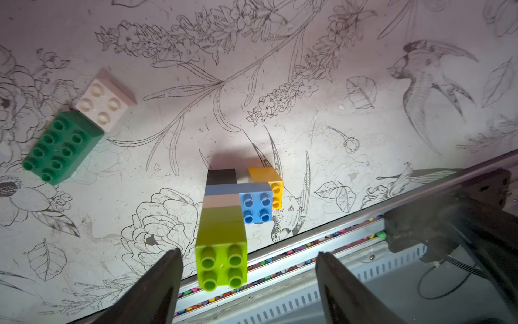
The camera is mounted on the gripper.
1. Pick the nearby dark green brick at pixel (60, 146) as your reference: is the giraffe at pixel (221, 224) to the left or to the right in the frame? Answer in JSON.
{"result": "right"}
2. In this image, which way should the gripper move vertically to get closer to the nearby dark green brick at pixel (60, 146)? Answer up or down. Answer in JSON.
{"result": "up"}
3. In the image, going from the nearby dark green brick at pixel (60, 146) to the giraffe at pixel (221, 224), is the direction up or down? Answer in JSON.
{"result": "down"}
